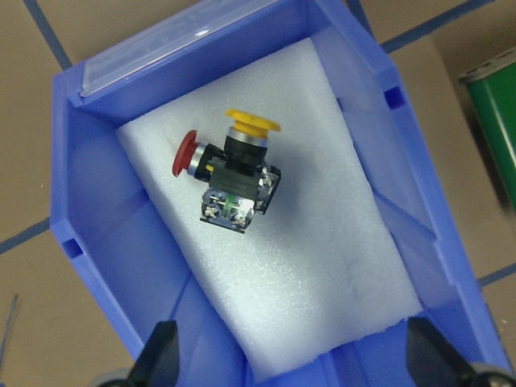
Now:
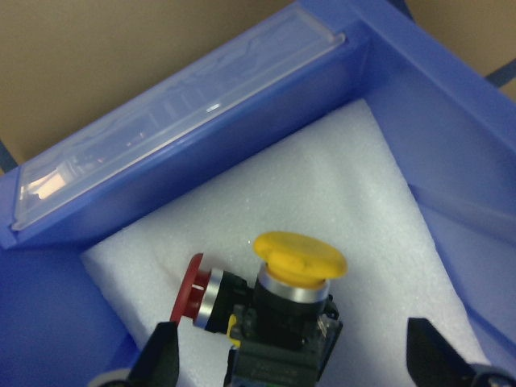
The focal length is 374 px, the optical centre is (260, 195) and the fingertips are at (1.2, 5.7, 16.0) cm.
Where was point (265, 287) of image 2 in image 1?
[230, 137]
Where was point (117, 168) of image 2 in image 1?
[145, 62]
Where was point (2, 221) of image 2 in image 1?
[72, 91]
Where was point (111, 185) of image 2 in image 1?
[142, 73]
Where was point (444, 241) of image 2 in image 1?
[359, 141]
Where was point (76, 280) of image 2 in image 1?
[113, 147]
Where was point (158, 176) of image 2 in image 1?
[169, 73]
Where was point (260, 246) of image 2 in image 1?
[227, 112]
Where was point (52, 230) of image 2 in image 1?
[104, 101]
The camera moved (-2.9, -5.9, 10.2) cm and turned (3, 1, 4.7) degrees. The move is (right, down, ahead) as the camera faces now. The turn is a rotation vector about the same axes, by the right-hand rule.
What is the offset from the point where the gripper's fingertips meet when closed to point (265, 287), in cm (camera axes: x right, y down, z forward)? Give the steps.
Match in image 1: (230, 137)
Lens distortion: small
Without the rotation = (230, 137) rotated by (-3, -1, -4.7) degrees = (220, 160)
Disparity in y = 160 - 287 = -127 px
Pixels from centre = 160 - 195 = -35 px
Depth = (focal length * move down - pixels from centre * move ahead) / disparity = (374 * (-5.9) - (-35) * 10.2) / (-127) = (-2206.6 - (-357)) / (-127) = -1849.6 / (-127) = 14.6 cm
Right of the camera = (x - centre x) * depth / focal length = (265 - 260) * 14.6 / 374 = 0.2 cm
Down from the camera = (y - centre y) * depth / focal length = (287 - 195) * 14.6 / 374 = 3.6 cm
Offset = (right, down, depth) - fingertips = (0.2, 3.6, 14.6) - (1.2, 5.7, 16.0) = (-1.0, -2.1, -1.4) cm
Would closing now pinch that exact spot? no
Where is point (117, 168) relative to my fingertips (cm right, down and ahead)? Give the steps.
Match in image 1: (145, 62)
Lens distortion: small
Without the rotation = (145, 62) rotated by (-3, -1, -4.7) degrees = (130, 93)
Disparity in y = 93 - 168 = -75 px
Pixels from centre = 93 - 195 = -102 px
Depth = (focal length * move down - pixels from centre * move ahead) / disparity = (374 * (-5.9) - (-102) * 10.2) / (-75) = (-2206.6 - (-1040.4)) / (-75) = -1166.2 / (-75) = 15.5 cm
Right of the camera = (x - centre x) * depth / focal length = (117 - 260) * 15.5 / 374 = -5.9 cm
Down from the camera = (y - centre y) * depth / focal length = (168 - 195) * 15.5 / 374 = -1.1 cm
Offset = (right, down, depth) - fingertips = (-5.9, -1.1, 15.5) - (1.2, 5.7, 16.0) = (-7.1, -6.8, -0.5) cm
Would closing now pinch that exact spot? no
